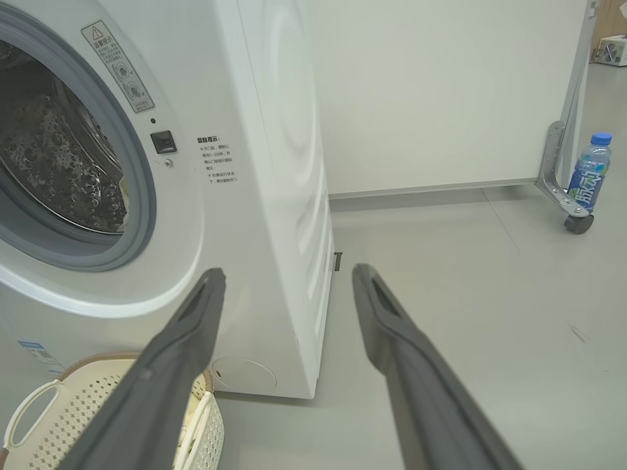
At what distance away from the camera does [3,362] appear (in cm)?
66.4

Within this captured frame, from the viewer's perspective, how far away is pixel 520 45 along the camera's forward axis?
72.3 cm

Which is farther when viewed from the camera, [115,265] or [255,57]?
[115,265]

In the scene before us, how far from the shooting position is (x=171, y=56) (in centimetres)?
25.0

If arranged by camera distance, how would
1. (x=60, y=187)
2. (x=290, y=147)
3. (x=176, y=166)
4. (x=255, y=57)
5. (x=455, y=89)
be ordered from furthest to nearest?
(x=455, y=89)
(x=60, y=187)
(x=290, y=147)
(x=176, y=166)
(x=255, y=57)

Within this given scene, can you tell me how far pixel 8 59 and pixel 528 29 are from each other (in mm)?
961

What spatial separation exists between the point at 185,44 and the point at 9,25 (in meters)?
0.19

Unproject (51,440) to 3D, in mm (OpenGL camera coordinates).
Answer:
(-414, -328, -460)

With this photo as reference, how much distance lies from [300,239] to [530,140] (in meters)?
0.74

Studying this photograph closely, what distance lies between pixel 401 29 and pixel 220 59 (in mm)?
615

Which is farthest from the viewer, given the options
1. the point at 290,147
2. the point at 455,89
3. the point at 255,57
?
the point at 455,89

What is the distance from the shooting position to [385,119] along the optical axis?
0.82 m

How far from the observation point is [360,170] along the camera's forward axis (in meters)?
0.90

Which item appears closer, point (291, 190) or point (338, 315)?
point (291, 190)

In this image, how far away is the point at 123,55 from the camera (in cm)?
26.9

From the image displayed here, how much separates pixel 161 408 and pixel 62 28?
0.36 m

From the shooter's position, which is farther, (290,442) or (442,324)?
(442,324)

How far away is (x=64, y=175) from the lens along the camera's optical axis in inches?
19.19

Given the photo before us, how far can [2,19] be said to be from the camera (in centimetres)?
26.0

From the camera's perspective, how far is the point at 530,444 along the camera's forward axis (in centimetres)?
45.7

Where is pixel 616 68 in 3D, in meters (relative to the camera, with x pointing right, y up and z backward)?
(1.692, 0.931, -1.804)

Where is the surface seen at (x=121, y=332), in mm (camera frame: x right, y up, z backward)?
(-303, -155, -479)

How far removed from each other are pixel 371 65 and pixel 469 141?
325mm
